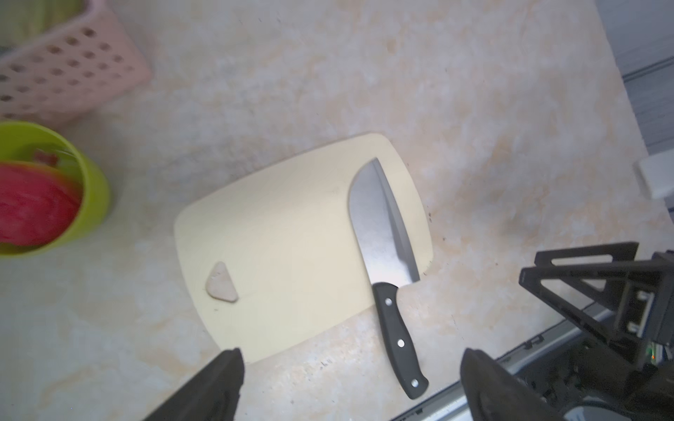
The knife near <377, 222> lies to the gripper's right.
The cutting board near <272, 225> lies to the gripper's left.
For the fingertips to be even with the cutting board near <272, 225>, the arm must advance 18 cm.
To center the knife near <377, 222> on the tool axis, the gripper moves 4 cm to the right and 5 cm down.
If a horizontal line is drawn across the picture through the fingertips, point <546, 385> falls below it.
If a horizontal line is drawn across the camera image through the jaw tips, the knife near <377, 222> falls above it.
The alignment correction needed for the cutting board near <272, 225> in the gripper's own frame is 8 cm to the left and 4 cm down.
